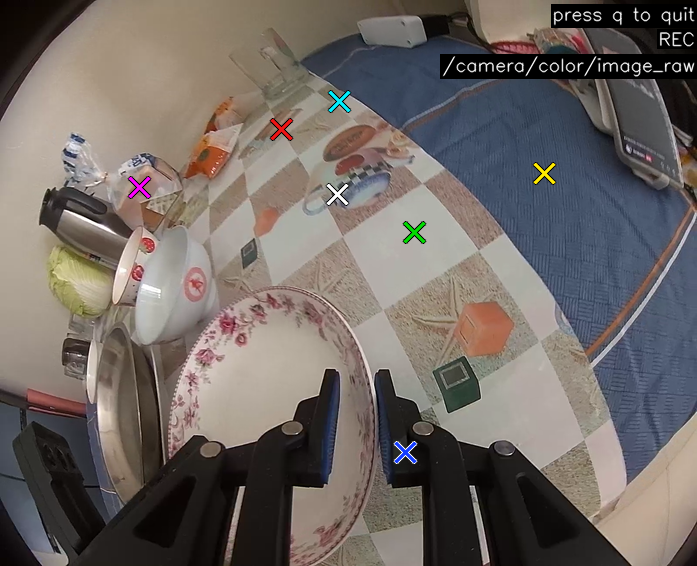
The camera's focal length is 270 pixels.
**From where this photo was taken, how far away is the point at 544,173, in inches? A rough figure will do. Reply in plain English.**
It's 5 inches away.

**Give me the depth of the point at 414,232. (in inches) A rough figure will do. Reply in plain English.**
Approximately 6 inches.

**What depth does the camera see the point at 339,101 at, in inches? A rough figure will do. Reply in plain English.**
It's 9 inches away.

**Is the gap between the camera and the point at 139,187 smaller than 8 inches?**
no

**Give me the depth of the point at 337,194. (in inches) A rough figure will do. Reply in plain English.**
The point at 337,194 sits about 8 inches away.

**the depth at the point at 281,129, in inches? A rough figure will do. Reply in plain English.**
That's 11 inches.

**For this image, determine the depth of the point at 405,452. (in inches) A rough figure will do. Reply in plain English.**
Estimated at 3 inches.

